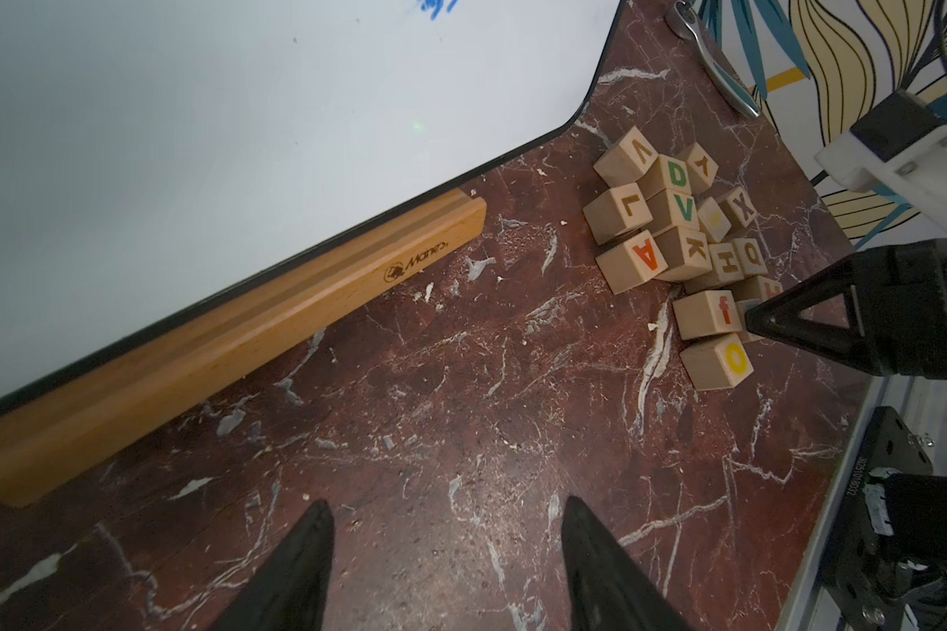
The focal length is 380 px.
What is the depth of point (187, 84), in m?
0.095
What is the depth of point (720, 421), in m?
0.292
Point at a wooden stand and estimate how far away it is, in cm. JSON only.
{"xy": [54, 437], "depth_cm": 10.8}
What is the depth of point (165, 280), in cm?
12.1
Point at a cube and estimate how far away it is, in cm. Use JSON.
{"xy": [715, 360], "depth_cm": 27.1}
